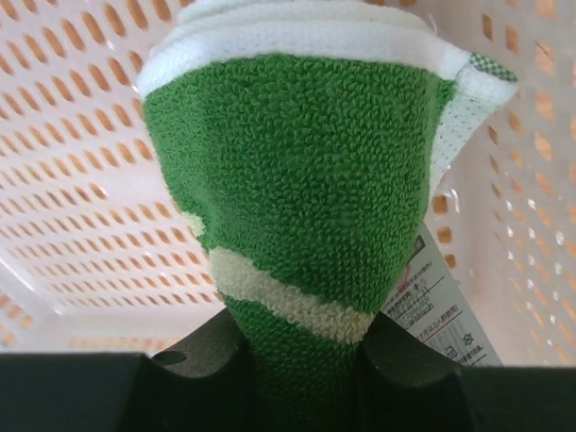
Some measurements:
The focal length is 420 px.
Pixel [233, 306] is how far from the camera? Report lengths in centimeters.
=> 8.4 cm.
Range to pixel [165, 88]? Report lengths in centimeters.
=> 7.6 cm.
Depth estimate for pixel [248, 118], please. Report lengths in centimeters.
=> 6.9 cm.
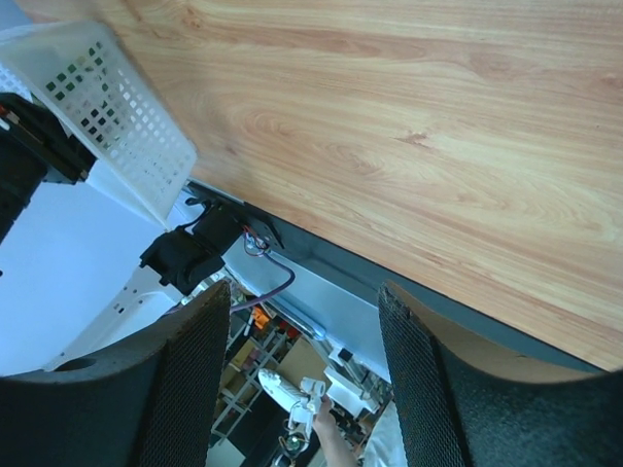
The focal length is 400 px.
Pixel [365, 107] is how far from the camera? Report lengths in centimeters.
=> 25.8 cm.
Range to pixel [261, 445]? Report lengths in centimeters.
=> 466.2 cm.
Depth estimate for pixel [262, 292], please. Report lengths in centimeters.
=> 109.6 cm.
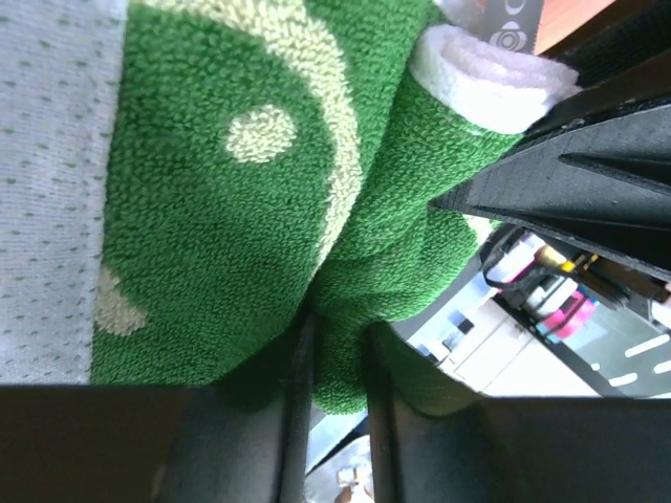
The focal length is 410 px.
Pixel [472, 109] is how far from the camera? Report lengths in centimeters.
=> 8.0 cm.
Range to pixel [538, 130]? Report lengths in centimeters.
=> 9.0 cm.
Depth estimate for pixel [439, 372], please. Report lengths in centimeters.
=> 8.5 cm.
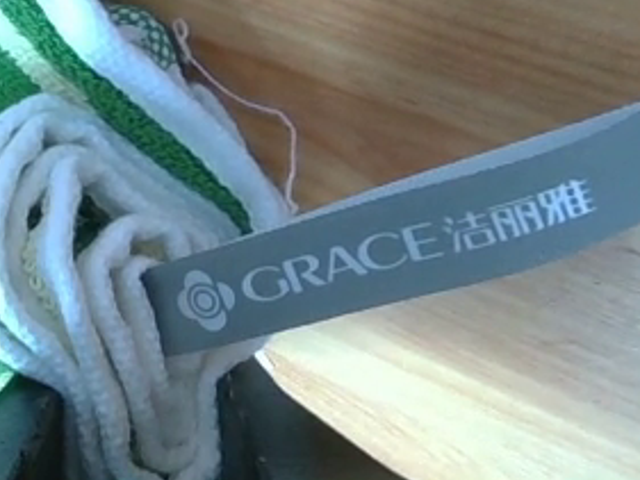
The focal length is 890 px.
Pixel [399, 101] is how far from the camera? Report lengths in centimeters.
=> 10.9 cm.
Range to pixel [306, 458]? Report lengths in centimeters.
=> 9.0 cm.
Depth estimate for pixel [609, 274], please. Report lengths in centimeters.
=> 11.5 cm.
